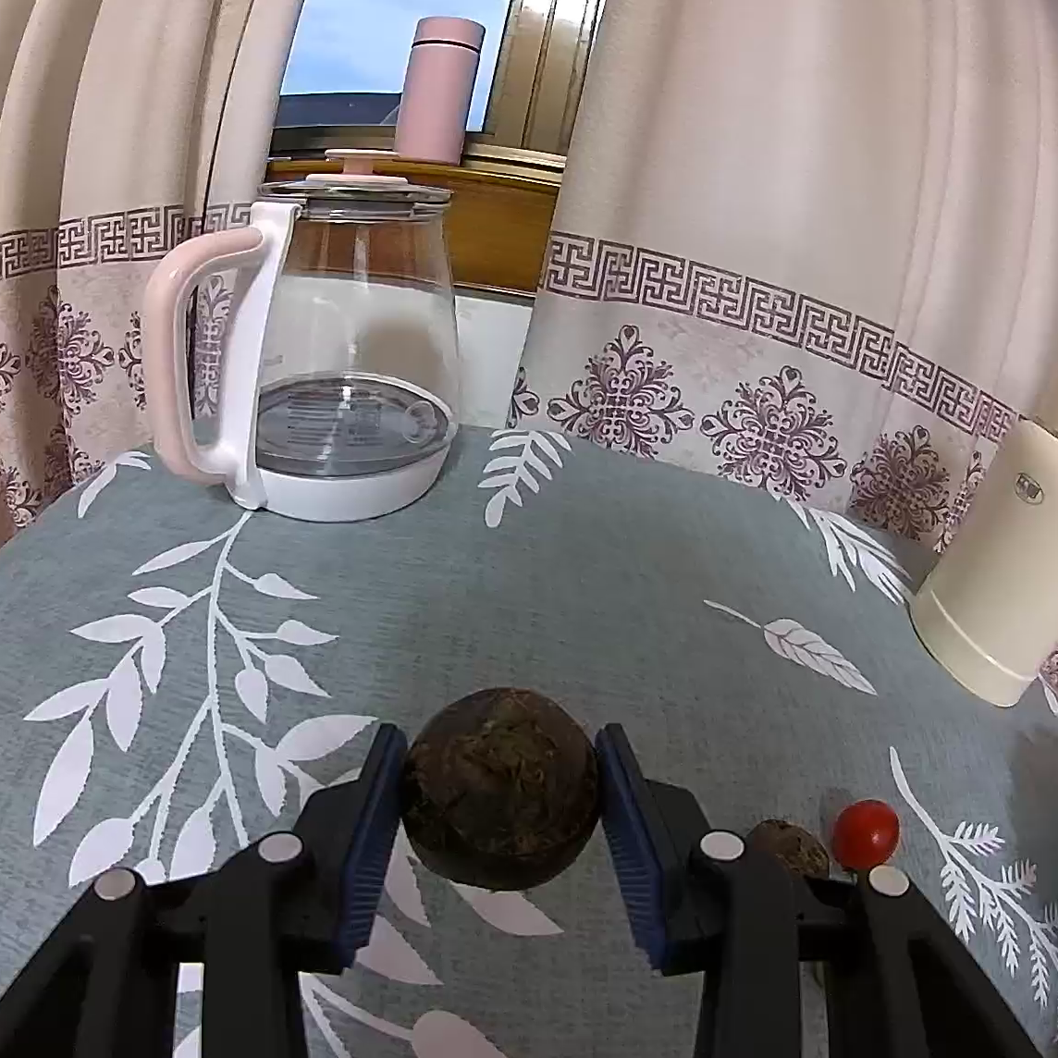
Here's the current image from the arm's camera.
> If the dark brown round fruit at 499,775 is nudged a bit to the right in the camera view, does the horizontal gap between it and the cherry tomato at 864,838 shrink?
yes
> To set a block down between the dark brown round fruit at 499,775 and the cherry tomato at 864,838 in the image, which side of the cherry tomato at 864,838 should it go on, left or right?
left
